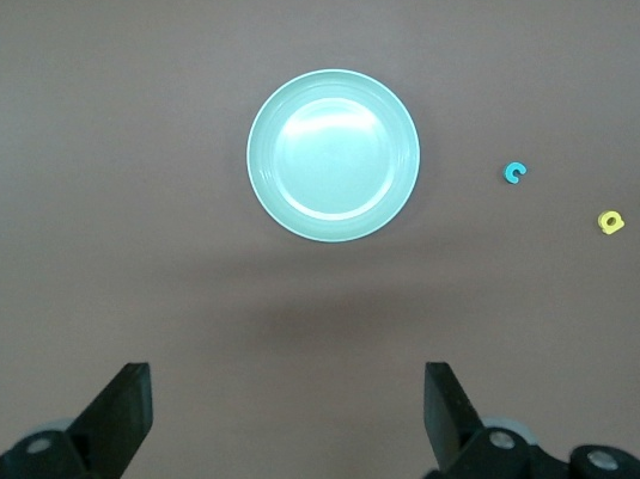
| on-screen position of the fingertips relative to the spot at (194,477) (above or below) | Above. |
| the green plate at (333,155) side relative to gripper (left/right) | Right. |
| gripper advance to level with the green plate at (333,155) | 40 centimetres. |
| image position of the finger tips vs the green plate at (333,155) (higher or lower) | Lower. |
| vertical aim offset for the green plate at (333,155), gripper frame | 8 centimetres up. |
